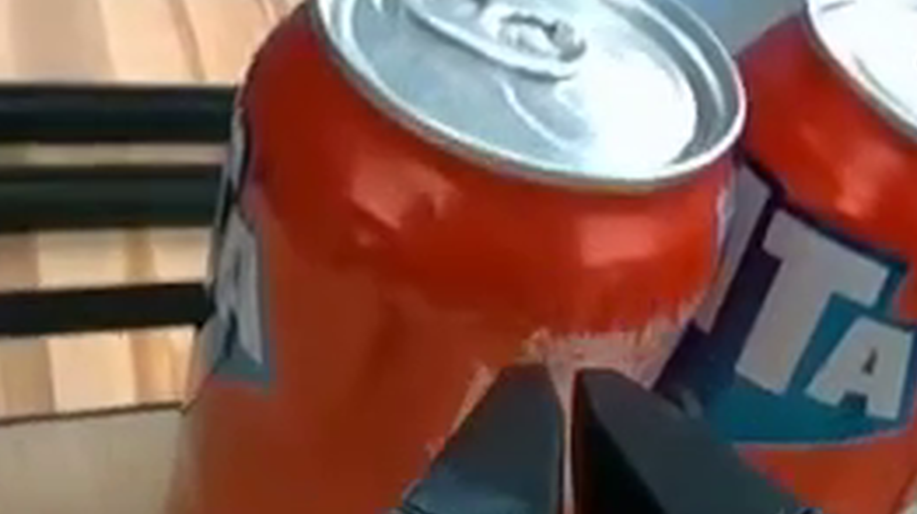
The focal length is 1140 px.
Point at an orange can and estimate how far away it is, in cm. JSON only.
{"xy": [491, 99], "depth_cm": 12.9}
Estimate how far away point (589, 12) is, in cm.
14.7
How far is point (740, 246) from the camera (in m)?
0.166
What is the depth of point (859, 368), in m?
0.163
